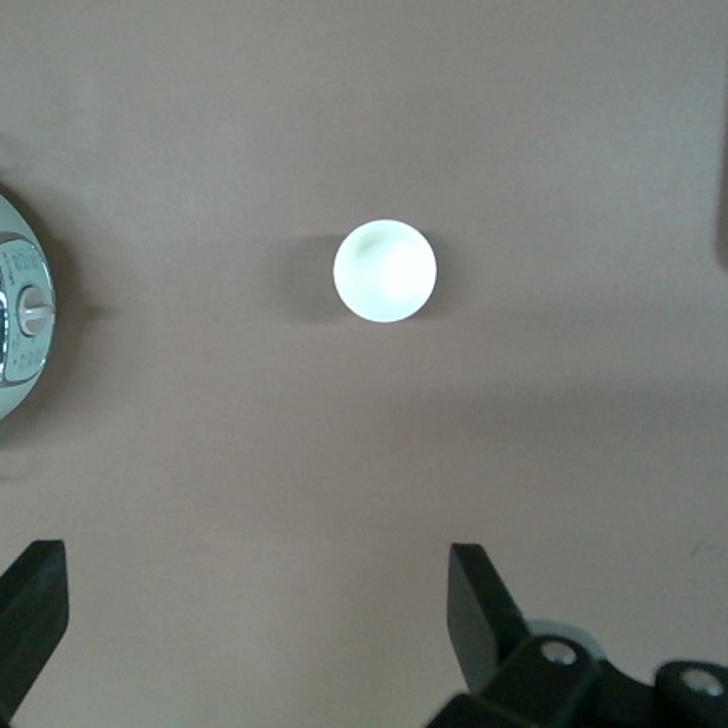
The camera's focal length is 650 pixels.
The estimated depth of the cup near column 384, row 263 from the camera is 0.52 meters.
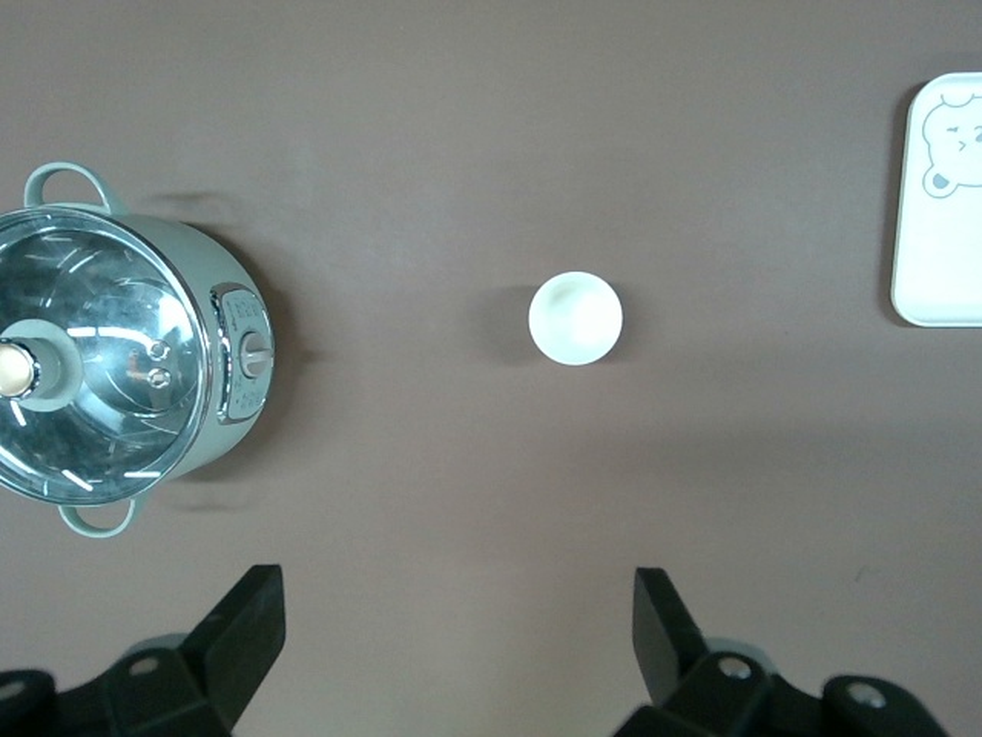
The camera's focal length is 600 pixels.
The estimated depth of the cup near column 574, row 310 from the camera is 0.52 meters.
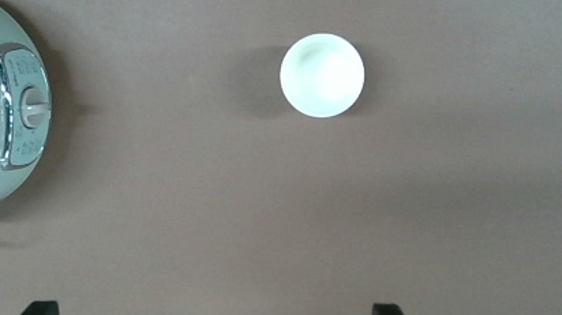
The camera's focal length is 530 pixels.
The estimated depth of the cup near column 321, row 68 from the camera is 0.52 meters.
